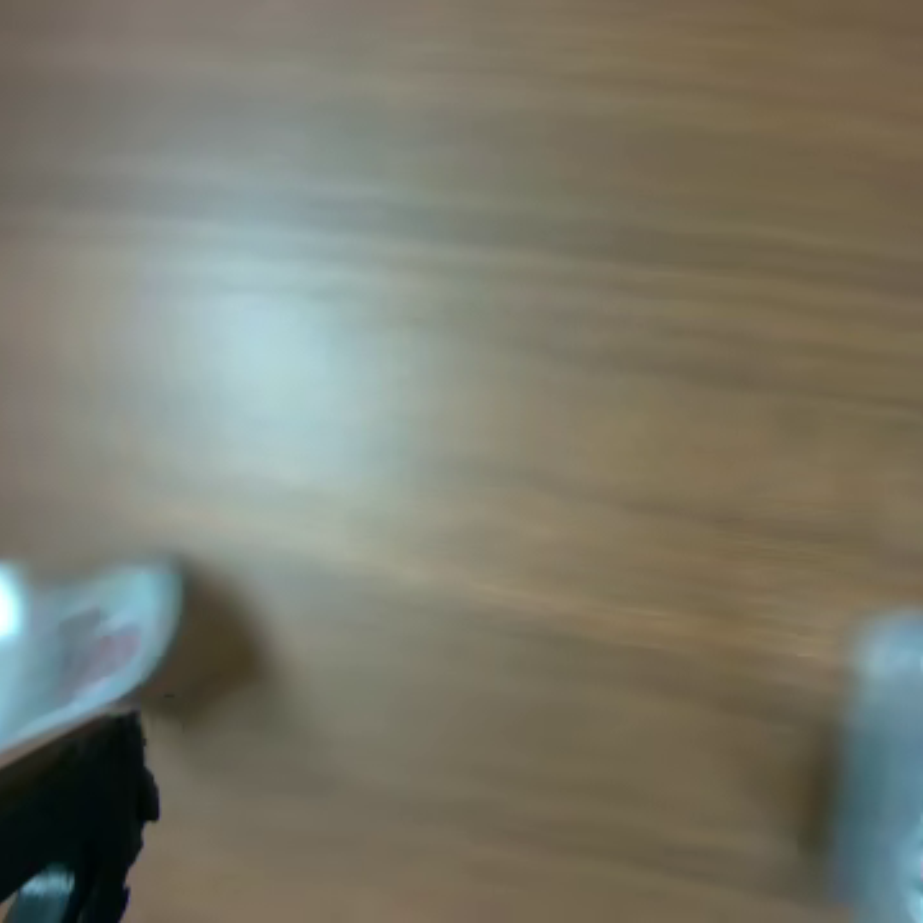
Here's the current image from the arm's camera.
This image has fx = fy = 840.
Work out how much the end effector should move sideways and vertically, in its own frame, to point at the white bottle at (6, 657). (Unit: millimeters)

It's 156 mm left and 82 mm down.

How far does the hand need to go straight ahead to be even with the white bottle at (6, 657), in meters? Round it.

0.12 m or so.

